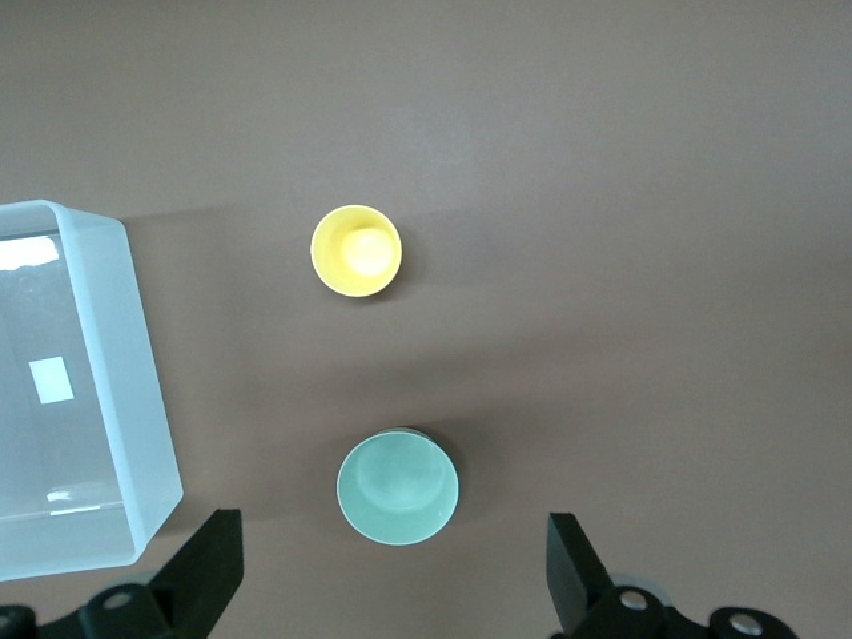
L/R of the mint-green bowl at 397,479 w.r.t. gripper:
Left
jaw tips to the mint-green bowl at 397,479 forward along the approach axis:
0.382 metres
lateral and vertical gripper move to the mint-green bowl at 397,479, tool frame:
Left 0.026 metres, down 0.139 metres
